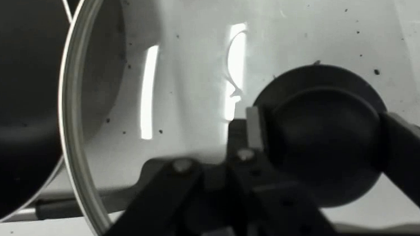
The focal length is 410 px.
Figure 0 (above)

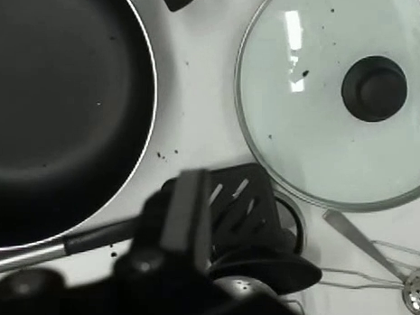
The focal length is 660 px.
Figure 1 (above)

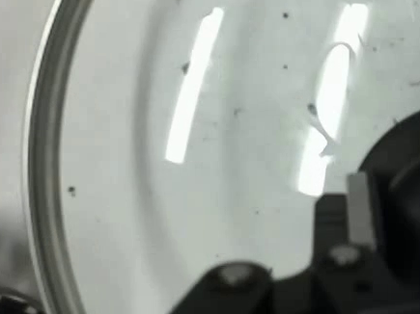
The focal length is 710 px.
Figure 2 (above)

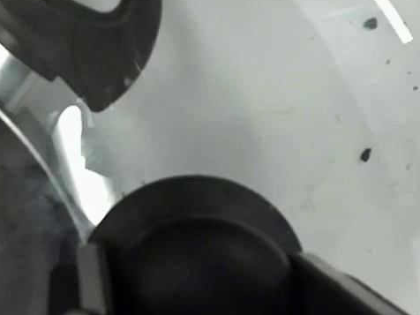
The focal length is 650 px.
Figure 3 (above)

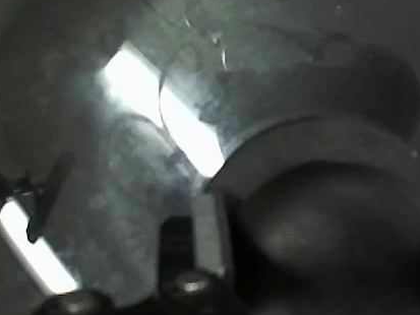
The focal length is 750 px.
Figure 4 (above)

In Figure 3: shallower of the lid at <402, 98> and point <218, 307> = point <218, 307>
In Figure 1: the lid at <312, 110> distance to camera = 63.1 cm
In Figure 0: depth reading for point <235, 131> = 14.9 cm
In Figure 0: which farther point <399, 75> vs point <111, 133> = point <111, 133>
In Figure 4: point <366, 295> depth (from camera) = 15.2 cm
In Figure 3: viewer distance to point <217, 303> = 14.8 cm
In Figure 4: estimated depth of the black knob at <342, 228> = 15.4 cm
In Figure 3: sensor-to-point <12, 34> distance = 20.4 cm
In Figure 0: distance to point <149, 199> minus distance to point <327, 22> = -20.5 cm
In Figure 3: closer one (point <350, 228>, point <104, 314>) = point <104, 314>
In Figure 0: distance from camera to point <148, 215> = 10.1 cm
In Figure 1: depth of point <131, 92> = 60.1 cm
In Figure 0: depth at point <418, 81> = 31.5 cm
